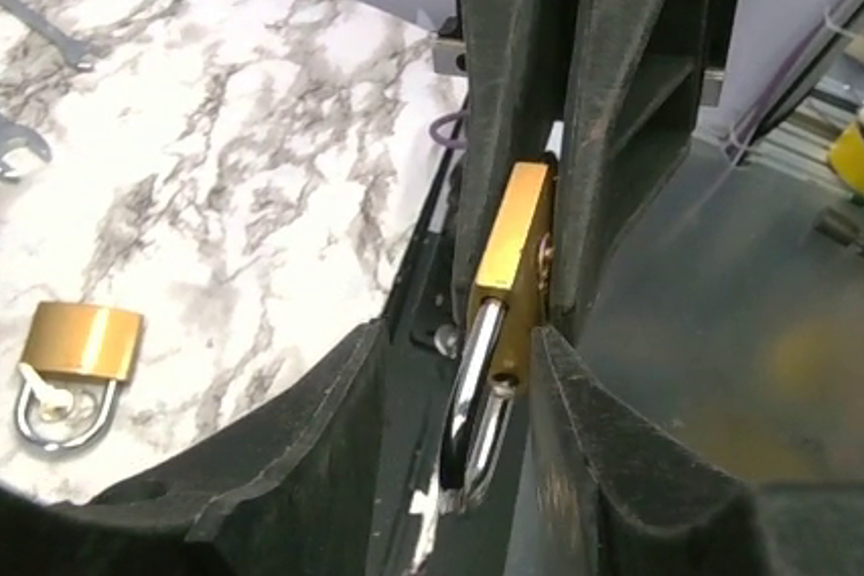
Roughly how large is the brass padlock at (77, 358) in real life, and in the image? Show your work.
True span ~ 9.6 cm
Edge pixels: (58, 451), (89, 305)
Span in pixels = sqrt((89 - 58)**2 + (451 - 305)**2) = 149 px
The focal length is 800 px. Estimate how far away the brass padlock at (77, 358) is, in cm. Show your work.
Distance = focal length * true span / span in pixels = 800 * 9.6 / 149 = 51.5 cm
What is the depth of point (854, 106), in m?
1.009
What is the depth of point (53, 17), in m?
0.678
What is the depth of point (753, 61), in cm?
81.3
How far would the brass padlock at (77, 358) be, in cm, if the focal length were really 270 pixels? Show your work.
Distance = focal length * true span / span in pixels = 270 * 9.6 / 149 = 17.4 cm
